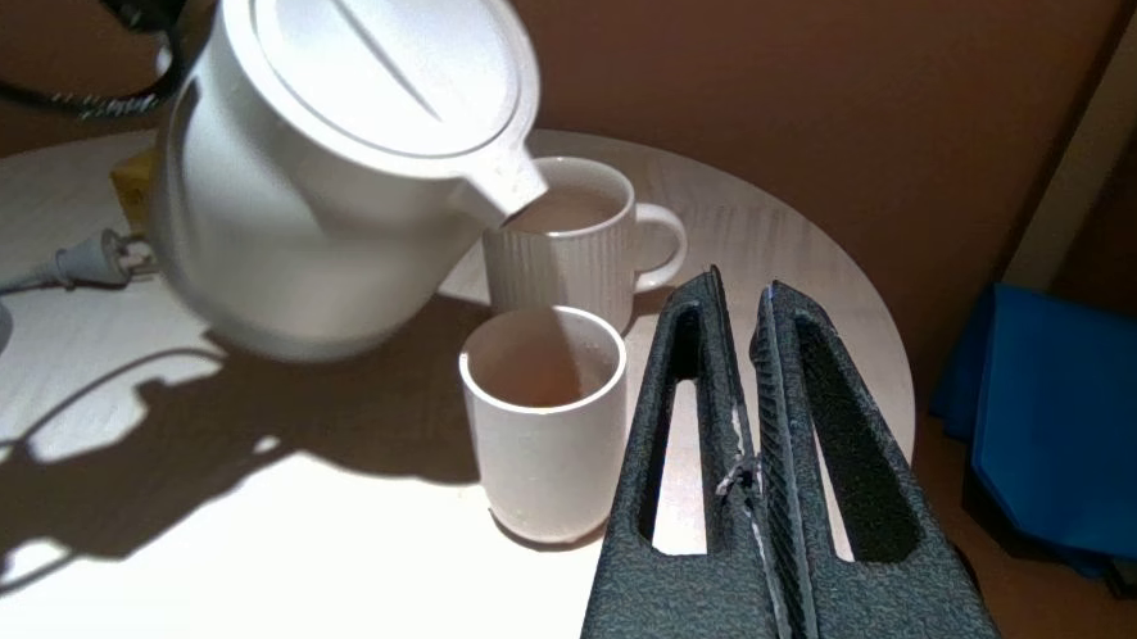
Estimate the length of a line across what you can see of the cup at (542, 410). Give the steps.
Real span: about 10.7 cm
Edges: (542, 307), (542, 542)
Apparent span = 542 - 307 = 235 px
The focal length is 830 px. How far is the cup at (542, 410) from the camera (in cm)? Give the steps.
Distance from the camera = focal length * real span / apparent span = 830 * 10.7 / 235 = 37.8 cm
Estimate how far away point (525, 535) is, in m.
0.385
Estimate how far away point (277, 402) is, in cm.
46.4
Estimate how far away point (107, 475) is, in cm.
42.1
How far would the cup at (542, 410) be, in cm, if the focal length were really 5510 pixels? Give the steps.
Distance from the camera = focal length * real span / apparent span = 5510 * 10.7 / 235 = 250.9 cm
